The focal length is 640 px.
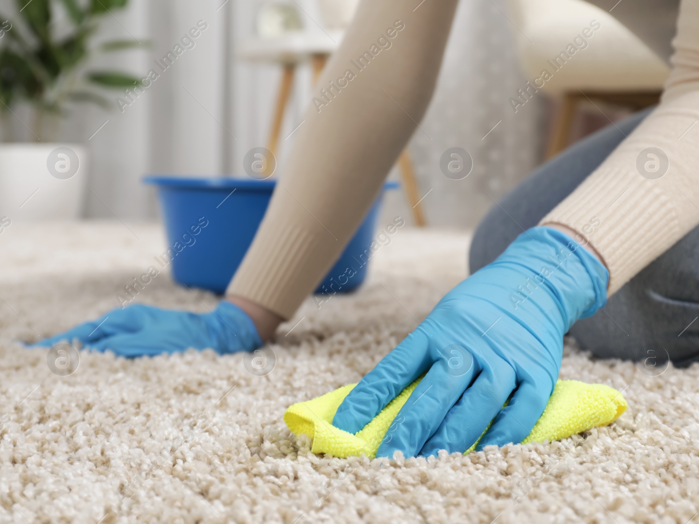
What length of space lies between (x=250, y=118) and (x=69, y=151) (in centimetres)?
69

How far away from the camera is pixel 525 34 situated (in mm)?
1711

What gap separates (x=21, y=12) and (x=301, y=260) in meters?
2.23

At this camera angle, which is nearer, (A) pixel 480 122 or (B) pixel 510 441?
(B) pixel 510 441

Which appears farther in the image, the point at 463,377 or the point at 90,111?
the point at 90,111

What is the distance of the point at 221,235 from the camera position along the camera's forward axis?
1031 millimetres

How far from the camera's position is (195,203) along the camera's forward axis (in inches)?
40.5

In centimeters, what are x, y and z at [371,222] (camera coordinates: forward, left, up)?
(106, -4, 7)

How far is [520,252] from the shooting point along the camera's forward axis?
0.52 metres

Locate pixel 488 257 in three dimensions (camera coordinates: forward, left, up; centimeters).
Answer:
(83, -18, 1)

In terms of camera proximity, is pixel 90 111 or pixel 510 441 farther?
pixel 90 111

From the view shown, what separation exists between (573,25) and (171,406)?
4.88ft

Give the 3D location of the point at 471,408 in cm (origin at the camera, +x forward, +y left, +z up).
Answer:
(44, -8, -10)

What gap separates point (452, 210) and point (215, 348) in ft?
6.32

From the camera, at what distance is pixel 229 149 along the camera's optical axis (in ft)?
8.71

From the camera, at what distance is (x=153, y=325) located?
70cm

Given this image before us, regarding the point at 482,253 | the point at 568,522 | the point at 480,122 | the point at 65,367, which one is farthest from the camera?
the point at 480,122

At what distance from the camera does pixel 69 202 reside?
237 centimetres

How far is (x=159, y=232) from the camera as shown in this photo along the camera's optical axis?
2.06 metres

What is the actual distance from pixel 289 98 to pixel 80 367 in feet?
6.35

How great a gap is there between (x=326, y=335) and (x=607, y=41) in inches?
50.2

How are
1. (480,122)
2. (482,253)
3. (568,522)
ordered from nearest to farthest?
(568,522) < (482,253) < (480,122)

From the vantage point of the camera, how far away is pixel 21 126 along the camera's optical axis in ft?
8.64
